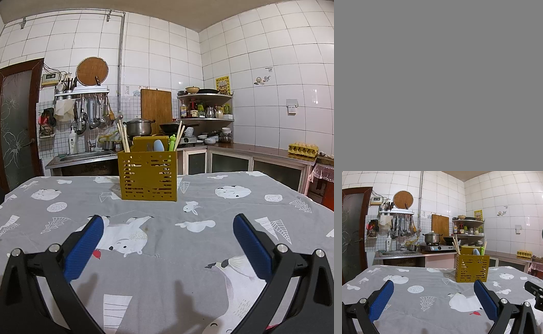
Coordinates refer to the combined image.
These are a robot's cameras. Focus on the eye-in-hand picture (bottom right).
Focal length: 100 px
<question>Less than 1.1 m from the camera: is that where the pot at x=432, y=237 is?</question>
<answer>No.</answer>
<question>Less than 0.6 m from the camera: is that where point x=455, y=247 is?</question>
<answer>Yes.</answer>
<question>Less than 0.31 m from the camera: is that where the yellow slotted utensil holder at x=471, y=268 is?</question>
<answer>No.</answer>
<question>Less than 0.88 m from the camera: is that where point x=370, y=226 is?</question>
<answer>No.</answer>
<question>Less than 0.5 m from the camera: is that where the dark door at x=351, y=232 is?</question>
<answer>No.</answer>
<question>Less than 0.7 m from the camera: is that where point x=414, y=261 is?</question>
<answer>No.</answer>
